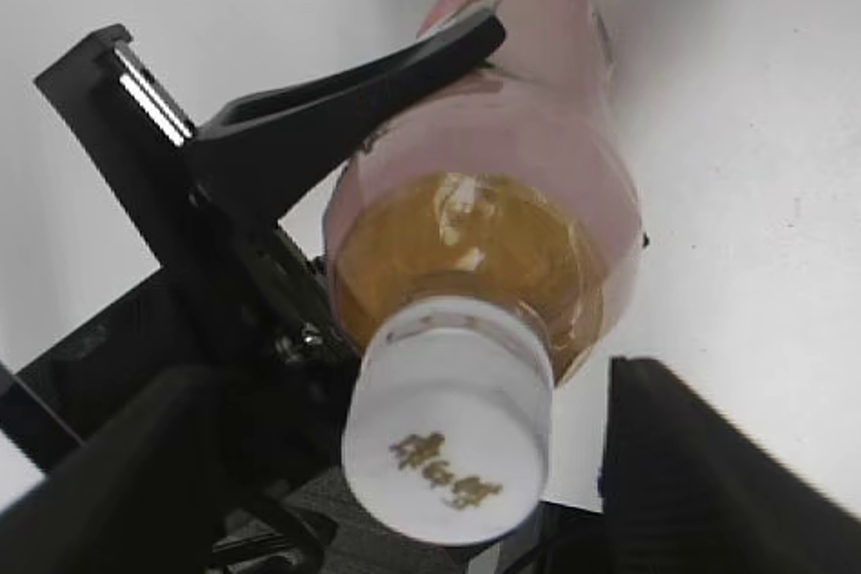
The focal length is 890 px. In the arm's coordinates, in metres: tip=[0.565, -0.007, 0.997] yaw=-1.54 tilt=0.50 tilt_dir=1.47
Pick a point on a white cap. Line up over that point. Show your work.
White cap: at (445, 438)
Spot straight below the gripper: (473, 362)
Offset right in the image ≈ -0.001 m
Offset up in the image ≈ -0.010 m
Image right, in the arm's axes = (cos(yaw), sin(yaw)) = (cos(-1.54), sin(-1.54)) = (0.031, -1.000)
Image up, in the arm's axes = (-sin(yaw), cos(yaw)) = (1.000, 0.031)
Move = offset right * image right + offset up * image up = -0.001 * (0.031, -1.000) + (-0.010) * (1.000, 0.031) = (-0.010, 0.001) m
New position = tip + move = (0.565, -0.007) + (-0.010, 0.001) = (0.555, -0.006) m
Length of the move = sqrt((-0.010)^2 + 0.001^2) = 0.010 m
Lined up to begin with (within 0.02 m)? 0.010 < 0.02, so yes
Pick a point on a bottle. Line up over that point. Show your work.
Bottle: at (482, 224)
Spot straight below the gripper: (473, 362)
Offset right in the image ≈ -0.016 m
Offset up in the image ≈ 0.008 m
Image right, in the arm's axes = (cos(yaw), sin(yaw)) = (cos(-1.54), sin(-1.54)) = (0.031, -1.000)
Image up, in the arm's axes = (-sin(yaw), cos(yaw)) = (1.000, 0.031)
Move = offset right * image right + offset up * image up = -0.016 * (0.031, -1.000) + 0.008 * (1.000, 0.031) = (0.008, 0.016) m
New position = tip + move = (0.565, -0.007) + (0.008, 0.016) = (0.573, 0.009) m
Length of the move = sqrt(0.008^2 + 0.016^2) = 0.018 m
Lined up to begin with (within 0.02 m)? 0.018 < 0.02, so yes
